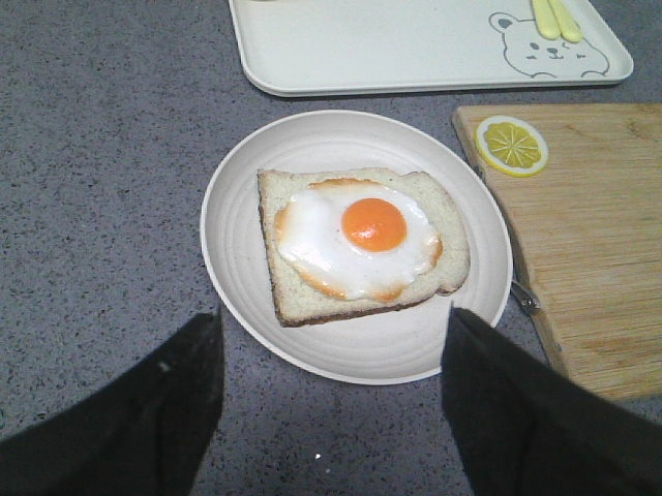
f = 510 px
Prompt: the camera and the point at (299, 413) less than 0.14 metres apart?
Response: nope

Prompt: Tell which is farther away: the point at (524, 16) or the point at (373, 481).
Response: point at (524, 16)

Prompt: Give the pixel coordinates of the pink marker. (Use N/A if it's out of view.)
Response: N/A

